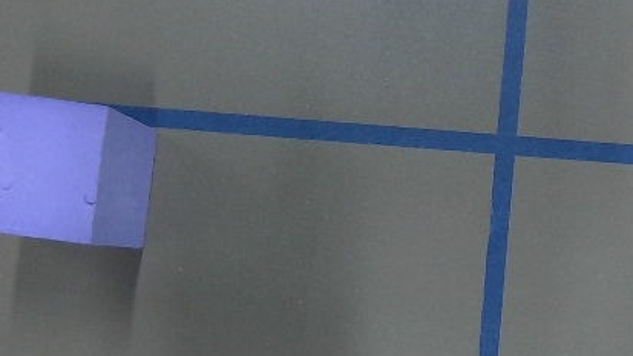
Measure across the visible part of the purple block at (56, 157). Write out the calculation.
True size: about 6.0 cm
Opposite edges: (47, 237), (64, 100)
Size in the image = sqrt((64 - 47)^2 + (237 - 100)^2) = 138 px
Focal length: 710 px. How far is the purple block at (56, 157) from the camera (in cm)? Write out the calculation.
Depth = focal length * true size / size in the image = 710 * 6.0 / 138 = 30.9 cm
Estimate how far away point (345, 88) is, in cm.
36.6
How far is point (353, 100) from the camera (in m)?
0.37
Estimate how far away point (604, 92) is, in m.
0.36
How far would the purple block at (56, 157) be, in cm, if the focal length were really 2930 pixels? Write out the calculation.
Depth = focal length * true size / size in the image = 2930 * 6.0 / 138 = 127.4 cm
